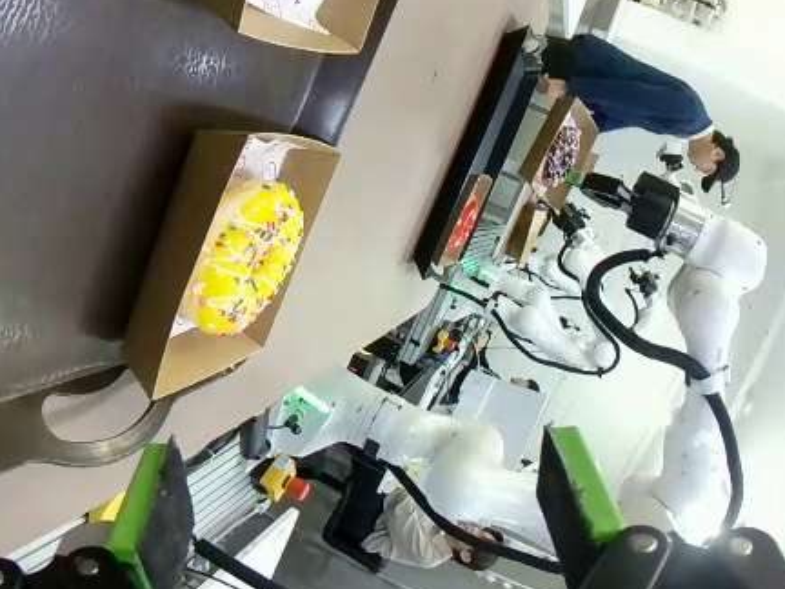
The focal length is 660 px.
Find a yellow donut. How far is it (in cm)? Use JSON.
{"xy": [258, 222], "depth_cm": 35.5}
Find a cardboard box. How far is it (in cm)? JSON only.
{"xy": [155, 353], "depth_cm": 31.3}
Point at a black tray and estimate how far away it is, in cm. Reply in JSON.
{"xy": [89, 68], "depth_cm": 23.5}
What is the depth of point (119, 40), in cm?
24.3
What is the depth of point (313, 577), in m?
4.296
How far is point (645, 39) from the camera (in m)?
4.572
